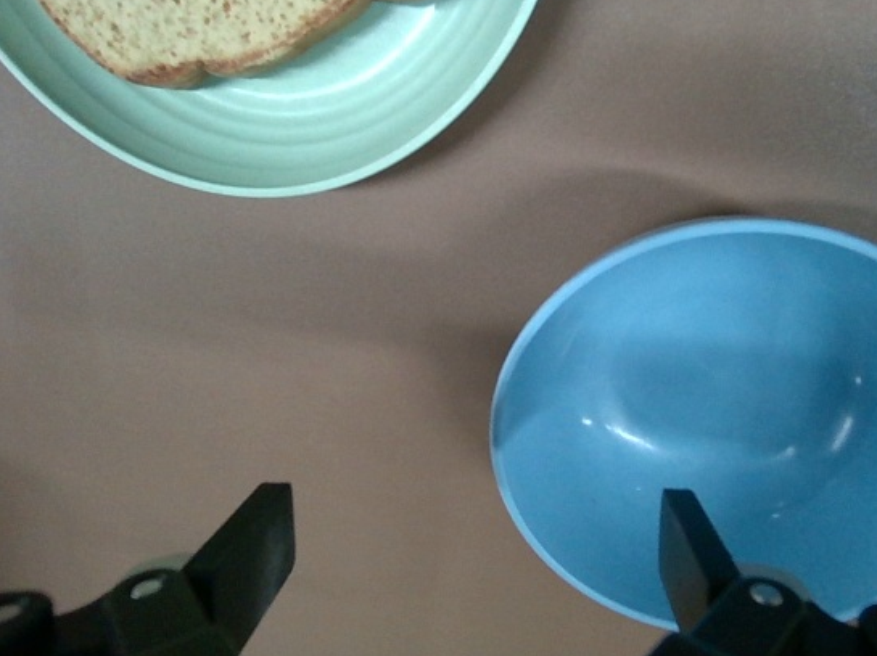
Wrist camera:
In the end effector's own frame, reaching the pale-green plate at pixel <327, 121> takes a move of 5 cm left, 11 cm up and 5 cm forward.
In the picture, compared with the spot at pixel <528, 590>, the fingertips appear higher.
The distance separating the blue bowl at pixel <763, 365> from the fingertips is 11 cm.
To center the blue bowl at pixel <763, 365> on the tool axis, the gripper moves 10 cm right and 3 cm up.
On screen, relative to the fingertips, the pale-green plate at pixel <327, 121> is higher.
